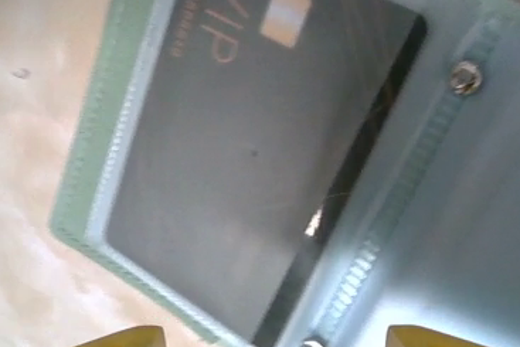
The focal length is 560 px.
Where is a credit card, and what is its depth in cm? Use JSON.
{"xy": [286, 61], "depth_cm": 12.0}
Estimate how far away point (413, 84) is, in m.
0.114
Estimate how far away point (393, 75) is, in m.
0.115
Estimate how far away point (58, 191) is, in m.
0.164
